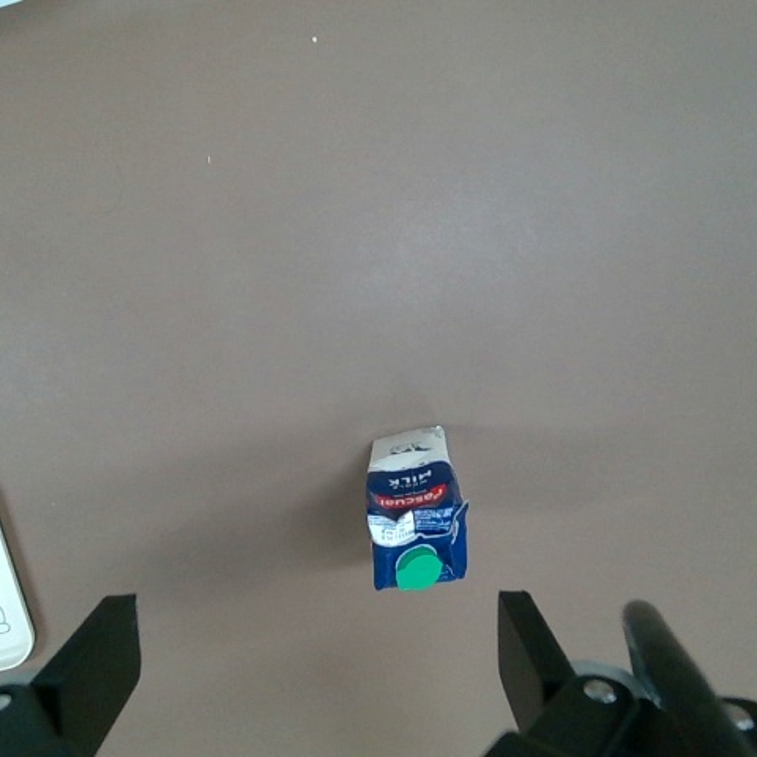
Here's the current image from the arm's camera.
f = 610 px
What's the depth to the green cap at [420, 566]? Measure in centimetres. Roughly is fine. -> About 44 centimetres
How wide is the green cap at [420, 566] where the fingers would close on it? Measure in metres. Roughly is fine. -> About 0.03 metres
